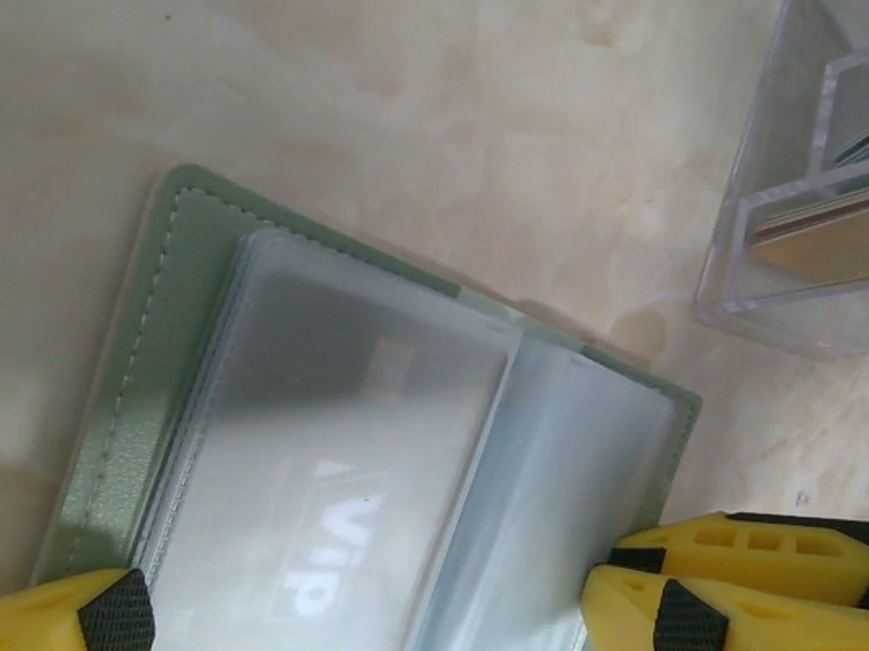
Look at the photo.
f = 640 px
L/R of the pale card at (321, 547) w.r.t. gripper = left
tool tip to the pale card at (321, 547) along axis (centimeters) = 1.9
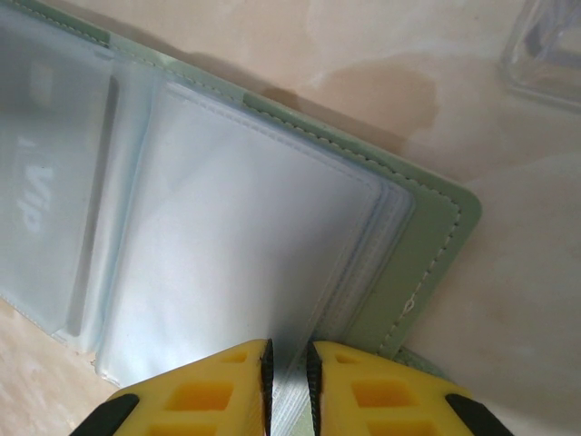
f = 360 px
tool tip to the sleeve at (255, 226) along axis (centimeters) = 1.1
